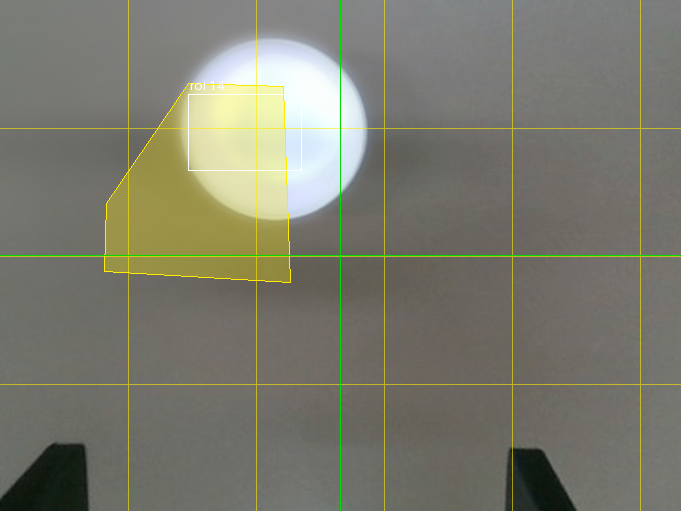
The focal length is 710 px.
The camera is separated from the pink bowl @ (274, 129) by 50 centimetres.
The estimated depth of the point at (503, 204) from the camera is 52 centimetres.
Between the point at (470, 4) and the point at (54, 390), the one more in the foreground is the point at (470, 4).
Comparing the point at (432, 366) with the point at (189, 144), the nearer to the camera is the point at (189, 144).
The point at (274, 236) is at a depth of 53 centimetres.
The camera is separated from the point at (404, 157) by 51 centimetres.
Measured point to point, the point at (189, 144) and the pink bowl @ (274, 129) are 6 centimetres apart.
